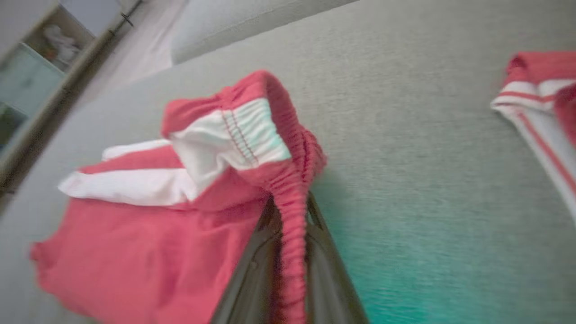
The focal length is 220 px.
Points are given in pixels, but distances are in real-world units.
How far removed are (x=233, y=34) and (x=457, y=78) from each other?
43.5 cm

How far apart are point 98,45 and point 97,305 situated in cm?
304.0

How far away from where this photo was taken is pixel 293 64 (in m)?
0.213

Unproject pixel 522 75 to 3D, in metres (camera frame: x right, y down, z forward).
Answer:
(0.130, -0.058, 0.115)

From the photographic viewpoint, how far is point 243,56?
10.50 inches

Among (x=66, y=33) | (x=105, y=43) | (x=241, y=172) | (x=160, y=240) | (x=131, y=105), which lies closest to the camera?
(x=241, y=172)

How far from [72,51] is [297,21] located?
2.685 meters

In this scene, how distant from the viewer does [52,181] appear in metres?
0.323

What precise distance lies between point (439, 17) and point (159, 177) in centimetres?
26.0

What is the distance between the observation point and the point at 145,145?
21.5cm

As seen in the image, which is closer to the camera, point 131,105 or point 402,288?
point 402,288

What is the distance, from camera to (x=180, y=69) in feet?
1.086

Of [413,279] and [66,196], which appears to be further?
[66,196]

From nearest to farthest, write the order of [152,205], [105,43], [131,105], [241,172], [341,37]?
[241,172]
[152,205]
[341,37]
[131,105]
[105,43]

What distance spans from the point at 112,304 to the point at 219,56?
0.297m

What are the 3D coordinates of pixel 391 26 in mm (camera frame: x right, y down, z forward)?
(90, -134, 190)

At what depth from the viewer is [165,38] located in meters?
1.613

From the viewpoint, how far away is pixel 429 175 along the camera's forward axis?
0.120 m

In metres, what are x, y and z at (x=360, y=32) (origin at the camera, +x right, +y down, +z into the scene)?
(0.067, -0.137, 0.203)

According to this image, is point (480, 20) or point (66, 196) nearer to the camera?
point (480, 20)

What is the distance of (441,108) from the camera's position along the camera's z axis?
13.4 cm

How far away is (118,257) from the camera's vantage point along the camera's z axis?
15.9cm

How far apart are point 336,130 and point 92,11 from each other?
113.56 inches
